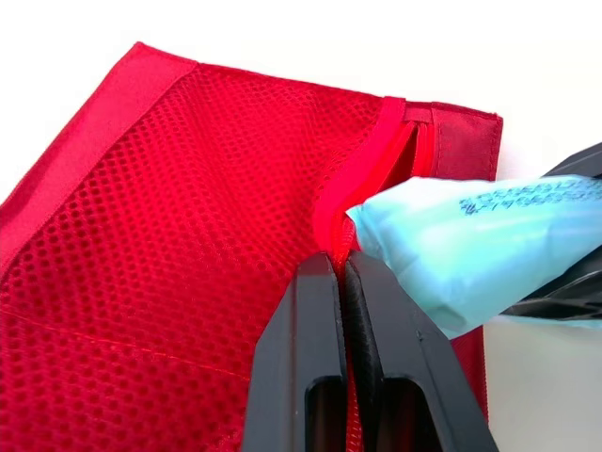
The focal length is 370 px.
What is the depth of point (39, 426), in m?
0.093
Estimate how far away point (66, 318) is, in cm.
10.8
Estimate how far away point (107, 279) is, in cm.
11.4
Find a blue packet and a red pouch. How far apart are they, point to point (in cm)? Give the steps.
Blue packet: pixel (468, 247), depth ≈ 9.5 cm
Red pouch: pixel (157, 231), depth ≈ 12.2 cm
Offset in the image plane ≈ 9.1 cm
Depth offset = 12.2 − 9.5 = 2.7 cm
Distance = √(offset in the image plane² + depth offset²) = √(9.1² + 2.7²) = 9.5 cm
